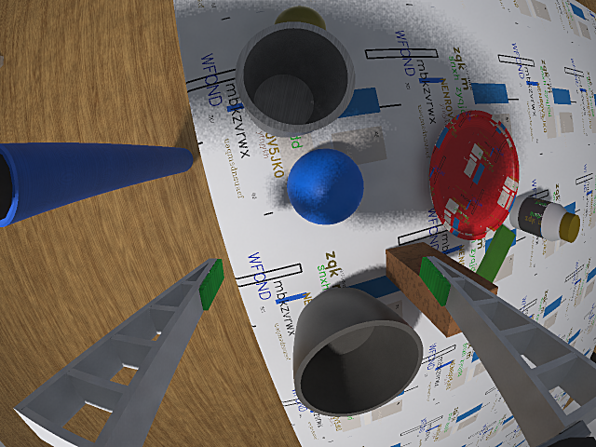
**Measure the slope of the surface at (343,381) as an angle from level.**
81°

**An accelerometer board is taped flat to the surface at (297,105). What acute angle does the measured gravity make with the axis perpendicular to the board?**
0°

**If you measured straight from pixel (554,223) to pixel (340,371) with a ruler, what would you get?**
27.5 cm

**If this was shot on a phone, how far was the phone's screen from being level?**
16°

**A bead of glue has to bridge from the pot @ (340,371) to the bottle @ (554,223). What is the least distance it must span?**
18.6 cm

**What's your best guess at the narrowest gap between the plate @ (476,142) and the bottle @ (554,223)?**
0.9 cm

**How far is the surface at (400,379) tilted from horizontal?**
87°

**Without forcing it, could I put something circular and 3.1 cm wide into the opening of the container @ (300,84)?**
yes

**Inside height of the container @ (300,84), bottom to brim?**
8.3 cm

